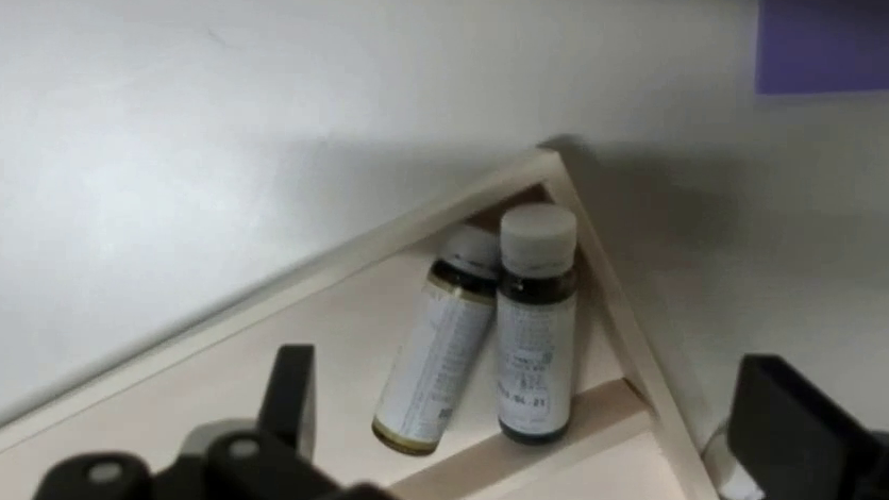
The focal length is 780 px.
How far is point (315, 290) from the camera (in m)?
0.26
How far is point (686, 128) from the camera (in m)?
0.25
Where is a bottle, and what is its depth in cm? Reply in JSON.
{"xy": [433, 367], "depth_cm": 25.0}
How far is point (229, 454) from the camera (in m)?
0.11
